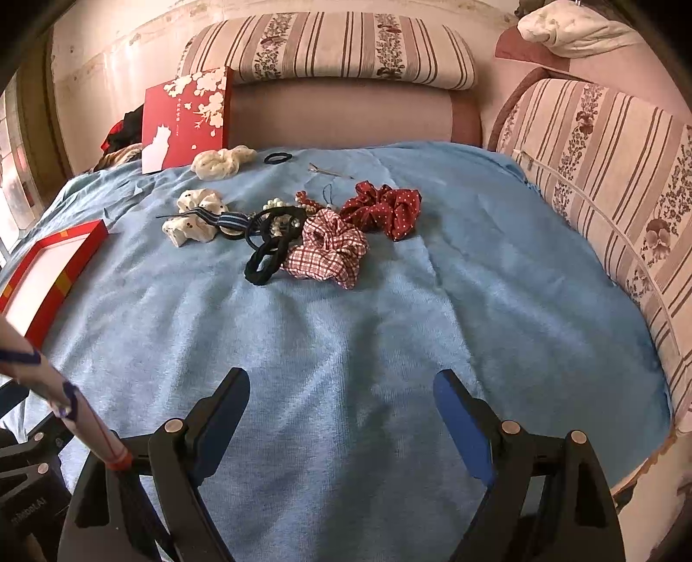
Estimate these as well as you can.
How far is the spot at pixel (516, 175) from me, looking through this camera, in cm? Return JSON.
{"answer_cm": 46.1}
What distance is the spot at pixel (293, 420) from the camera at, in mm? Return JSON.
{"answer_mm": 155}
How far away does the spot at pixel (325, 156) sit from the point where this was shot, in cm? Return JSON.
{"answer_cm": 47.6}
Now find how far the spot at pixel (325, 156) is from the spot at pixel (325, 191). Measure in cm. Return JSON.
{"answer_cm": 17.1}
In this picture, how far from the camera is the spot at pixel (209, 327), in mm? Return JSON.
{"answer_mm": 203}
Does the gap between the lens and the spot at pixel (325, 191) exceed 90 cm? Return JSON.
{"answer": false}
